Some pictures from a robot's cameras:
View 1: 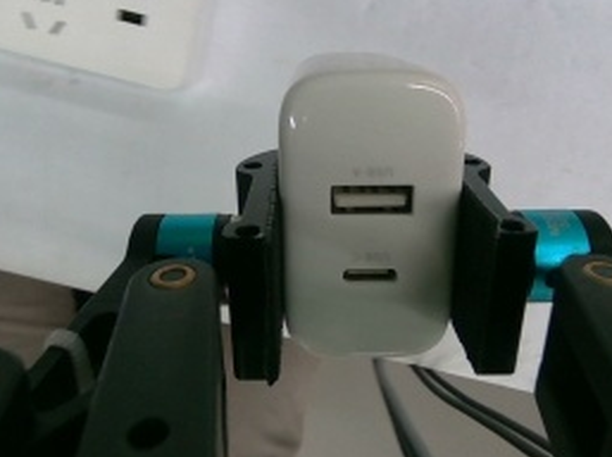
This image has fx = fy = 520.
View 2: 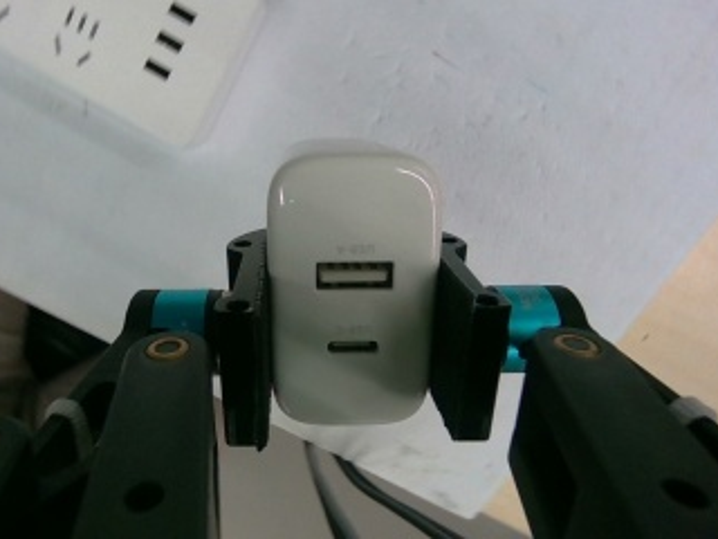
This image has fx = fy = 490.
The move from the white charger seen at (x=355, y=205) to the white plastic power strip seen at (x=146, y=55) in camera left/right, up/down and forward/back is 8.2 centimeters to the left, 9.1 centimeters up and 14.2 centimeters forward.
